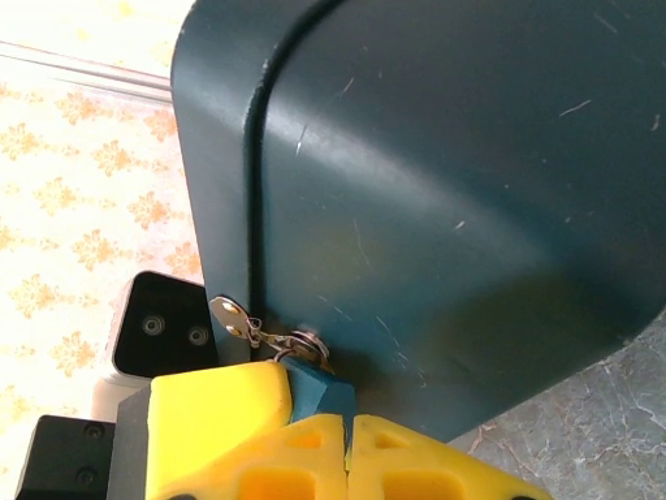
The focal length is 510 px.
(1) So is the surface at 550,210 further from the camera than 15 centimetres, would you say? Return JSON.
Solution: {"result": false}
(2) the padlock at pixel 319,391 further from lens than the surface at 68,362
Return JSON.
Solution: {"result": false}
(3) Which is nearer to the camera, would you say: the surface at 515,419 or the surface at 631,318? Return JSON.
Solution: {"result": "surface at 631,318"}
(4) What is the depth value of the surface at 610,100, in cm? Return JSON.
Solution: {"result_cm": 7.4}
